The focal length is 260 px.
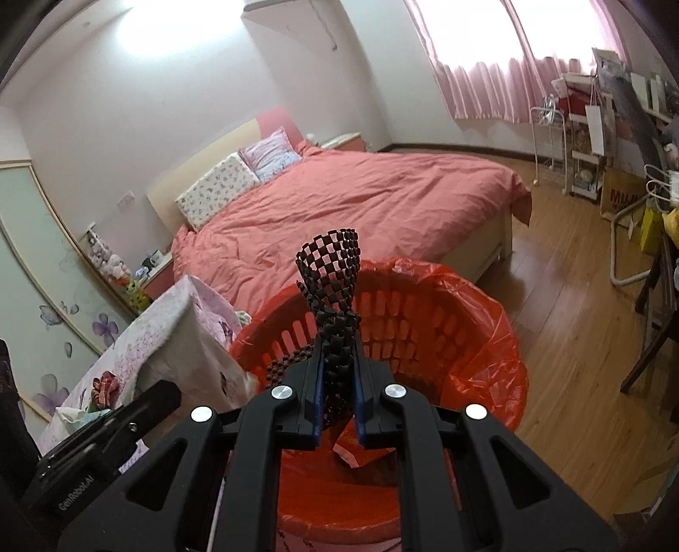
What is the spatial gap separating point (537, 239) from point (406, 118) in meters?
2.044

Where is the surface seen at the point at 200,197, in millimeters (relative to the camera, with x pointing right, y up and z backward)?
(-1109, 632, -1824)

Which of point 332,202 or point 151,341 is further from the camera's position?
point 332,202

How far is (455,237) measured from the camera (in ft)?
2.334

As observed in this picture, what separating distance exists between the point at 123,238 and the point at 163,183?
0.638m

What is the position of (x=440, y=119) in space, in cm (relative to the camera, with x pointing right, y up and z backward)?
(98.6, 153.9, -209.1)

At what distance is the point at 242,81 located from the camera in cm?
179.4

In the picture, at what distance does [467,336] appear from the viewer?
21.1 centimetres

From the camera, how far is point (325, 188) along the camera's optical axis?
1305 millimetres

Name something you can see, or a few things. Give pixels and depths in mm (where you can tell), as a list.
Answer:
- bed (361, 200): 1025 mm
- red plastic bag (480, 323): 179 mm
- black mesh strip (333, 272)

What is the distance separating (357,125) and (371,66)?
746mm

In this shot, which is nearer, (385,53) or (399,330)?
(399,330)

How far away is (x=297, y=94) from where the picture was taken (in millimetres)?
2108

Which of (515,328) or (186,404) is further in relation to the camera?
(515,328)

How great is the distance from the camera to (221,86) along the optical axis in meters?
1.721

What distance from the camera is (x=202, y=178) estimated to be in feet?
6.007

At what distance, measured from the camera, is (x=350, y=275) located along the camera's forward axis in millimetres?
118

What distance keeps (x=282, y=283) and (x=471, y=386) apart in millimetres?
695
